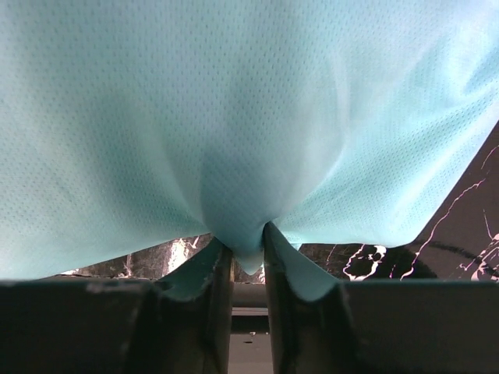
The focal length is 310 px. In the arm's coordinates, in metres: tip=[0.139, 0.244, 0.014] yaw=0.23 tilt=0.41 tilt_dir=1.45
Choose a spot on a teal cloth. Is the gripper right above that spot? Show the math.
Teal cloth: pixel (161, 121)
Spot straight below the gripper: (248, 230)
Offset right in the picture ~ -0.032 m
Offset up in the picture ~ 0.059 m
Picture right, in the arm's axes = (cos(yaw), sin(yaw)) = (cos(0.23), sin(0.23)) = (0.974, 0.228)
Picture up, in the arm's axes = (-sin(yaw), cos(yaw)) = (-0.228, 0.974)
Move = offset right * picture right + offset up * picture up = -0.032 * (0.974, 0.228) + 0.059 * (-0.228, 0.974) = (-0.045, 0.050) m
Target = tip + move = (0.139, 0.244) + (-0.045, 0.050) = (0.094, 0.294) m
Length of the move = sqrt((-0.045)**2 + 0.050**2) = 0.067 m
Lined up (within 0.02 m)? 0.067 >= 0.02, so no
